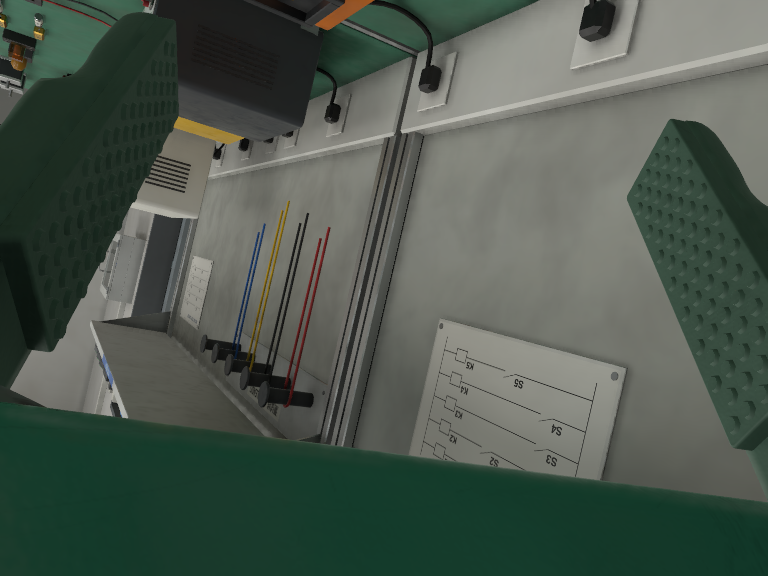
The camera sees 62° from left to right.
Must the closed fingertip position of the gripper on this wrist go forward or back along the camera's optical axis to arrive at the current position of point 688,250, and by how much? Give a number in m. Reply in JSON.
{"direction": "back", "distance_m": 0.018}

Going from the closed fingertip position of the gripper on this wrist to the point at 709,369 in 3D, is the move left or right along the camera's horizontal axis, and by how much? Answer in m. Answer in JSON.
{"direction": "right", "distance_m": 0.049}

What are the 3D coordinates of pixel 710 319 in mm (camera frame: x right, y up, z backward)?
(58, -6, -114)

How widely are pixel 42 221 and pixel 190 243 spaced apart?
2.327 m

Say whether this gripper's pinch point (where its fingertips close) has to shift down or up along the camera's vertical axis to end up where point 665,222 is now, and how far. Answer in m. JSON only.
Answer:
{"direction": "down", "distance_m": 0.024}

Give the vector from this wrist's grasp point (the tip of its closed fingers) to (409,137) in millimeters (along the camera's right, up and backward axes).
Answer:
(30, 190, -833)

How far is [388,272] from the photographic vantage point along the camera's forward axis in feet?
3.178

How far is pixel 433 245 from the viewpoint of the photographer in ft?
2.907

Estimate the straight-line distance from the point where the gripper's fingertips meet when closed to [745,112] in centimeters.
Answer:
48.0

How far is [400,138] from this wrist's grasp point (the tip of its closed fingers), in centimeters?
90.3

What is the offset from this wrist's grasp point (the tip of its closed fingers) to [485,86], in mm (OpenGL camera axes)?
(120, 217, -670)

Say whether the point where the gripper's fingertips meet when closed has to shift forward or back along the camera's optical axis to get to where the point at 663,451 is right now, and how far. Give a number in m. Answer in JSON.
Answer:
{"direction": "forward", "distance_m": 0.377}

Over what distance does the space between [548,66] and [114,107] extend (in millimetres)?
682

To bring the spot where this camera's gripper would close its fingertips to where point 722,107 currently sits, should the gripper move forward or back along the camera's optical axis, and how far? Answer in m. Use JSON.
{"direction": "forward", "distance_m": 0.394}

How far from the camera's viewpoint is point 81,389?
4.615m

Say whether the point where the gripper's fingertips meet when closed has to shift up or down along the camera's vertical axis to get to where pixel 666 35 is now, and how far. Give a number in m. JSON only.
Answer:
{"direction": "up", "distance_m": 0.187}

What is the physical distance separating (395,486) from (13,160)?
0.070 m

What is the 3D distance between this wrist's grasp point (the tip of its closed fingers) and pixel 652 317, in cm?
47.2

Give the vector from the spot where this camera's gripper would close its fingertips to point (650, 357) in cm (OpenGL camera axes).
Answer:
(21.8, -9.6, -40.5)

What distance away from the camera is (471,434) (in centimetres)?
72.7
